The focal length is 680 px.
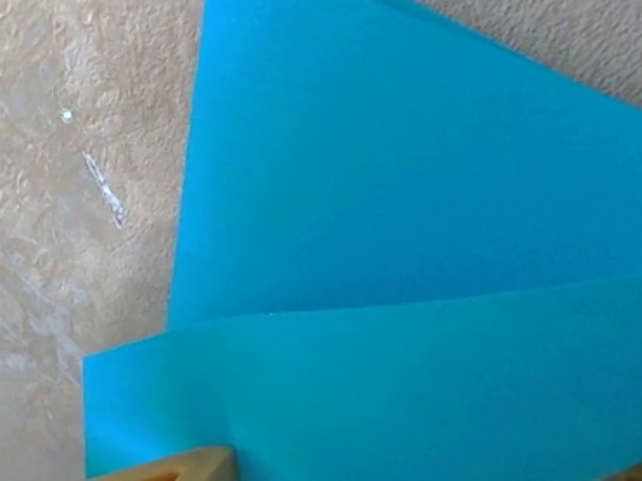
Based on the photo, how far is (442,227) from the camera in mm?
75

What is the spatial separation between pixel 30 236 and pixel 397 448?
77 millimetres

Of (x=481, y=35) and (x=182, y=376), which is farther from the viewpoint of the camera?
(x=182, y=376)

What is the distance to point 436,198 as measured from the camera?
74 millimetres

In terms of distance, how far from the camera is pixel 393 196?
0.077 meters

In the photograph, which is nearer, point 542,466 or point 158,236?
point 542,466

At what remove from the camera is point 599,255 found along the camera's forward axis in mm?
66

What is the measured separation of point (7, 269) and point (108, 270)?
0.090 ft

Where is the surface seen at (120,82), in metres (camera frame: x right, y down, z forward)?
(-0.027, -0.022, 0.097)

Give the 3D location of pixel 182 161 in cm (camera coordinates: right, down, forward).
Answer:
(-1.9, -1.1, 9.7)

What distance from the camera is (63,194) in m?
0.114

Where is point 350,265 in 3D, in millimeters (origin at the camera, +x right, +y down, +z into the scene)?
(4, 3, 83)

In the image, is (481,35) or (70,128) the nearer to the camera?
(481,35)

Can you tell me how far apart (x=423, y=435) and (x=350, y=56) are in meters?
0.045

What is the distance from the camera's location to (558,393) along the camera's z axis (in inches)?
2.76

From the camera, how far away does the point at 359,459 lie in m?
0.087

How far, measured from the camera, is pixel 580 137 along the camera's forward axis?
0.210 feet

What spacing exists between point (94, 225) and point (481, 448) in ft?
0.232

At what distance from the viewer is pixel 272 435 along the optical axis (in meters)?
0.093

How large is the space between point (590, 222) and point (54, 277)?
0.315ft

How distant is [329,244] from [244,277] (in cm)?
1.6
